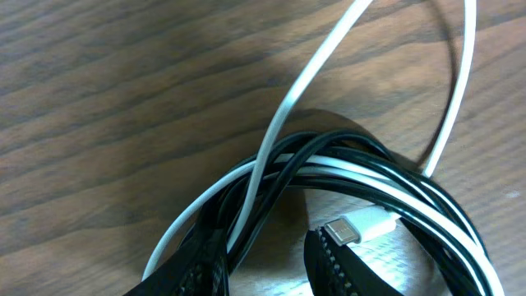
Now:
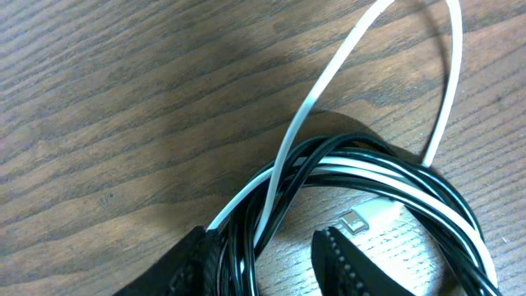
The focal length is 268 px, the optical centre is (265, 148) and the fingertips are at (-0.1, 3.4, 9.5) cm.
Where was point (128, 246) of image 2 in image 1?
[47, 281]
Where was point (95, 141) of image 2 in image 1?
[4, 153]
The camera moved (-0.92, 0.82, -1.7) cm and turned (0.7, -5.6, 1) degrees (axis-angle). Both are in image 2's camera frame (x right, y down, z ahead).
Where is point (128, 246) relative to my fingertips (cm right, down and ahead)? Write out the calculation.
Same point in image 1: (47, 281)
Lens distortion: small
With the camera's turn undone = (47, 281) rotated by (-0.7, 5.6, -1) degrees = (88, 279)
Parallax in x = 88 - 128 = -40 px
Pixels from centre = 88 - 265 = -177 px
Depth = (focal length × move right - pixels from centre × move ahead) / parallax = (268 × (-0.92) - (-177) × (-1.7)) / (-40) = (-246.56 - 300.9) / (-40) = -547.46 / (-40) = 13.7 cm
Right of the camera = (x - centre x) × depth / focal length = (128 - 265) × 13.7 / 268 = -7.0 cm
Down from the camera = (y - centre y) × depth / focal length = (246 - 148) × 13.7 / 268 = 5.0 cm
From the fingertips = (right, down, depth) - fingertips = (-7.0, 5.0, 13.7) - (-0.1, 3.4, 9.5) = (-6.9, 1.6, 4.2) cm
Would the fingertips close on that exact spot? no
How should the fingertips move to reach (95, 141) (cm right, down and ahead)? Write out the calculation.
Same point in image 1: (4, 153)
Lens distortion: small
With the camera's turn undone = (4, 153) rotated by (-0.7, 5.6, -1) degrees = (51, 160)
Parallax in x = 51 - 95 = -44 px
Pixels from centre = 51 - 265 = -214 px
Depth = (focal length × move right - pixels from centre × move ahead) / parallax = (268 × (-0.92) - (-214) × (-1.7)) / (-44) = (-246.56 - 363.8) / (-44) = -610.36 / (-44) = 13.9 cm
Right of the camera = (x - centre x) × depth / focal length = (95 - 265) × 13.9 / 268 = -8.8 cm
Down from the camera = (y - centre y) × depth / focal length = (141 - 148) × 13.9 / 268 = -0.4 cm
From the fingertips = (right, down, depth) - fingertips = (-8.8, -0.4, 13.9) - (-0.1, 3.4, 9.5) = (-8.7, -3.8, 4.4) cm
Would the fingertips close on that exact spot? no
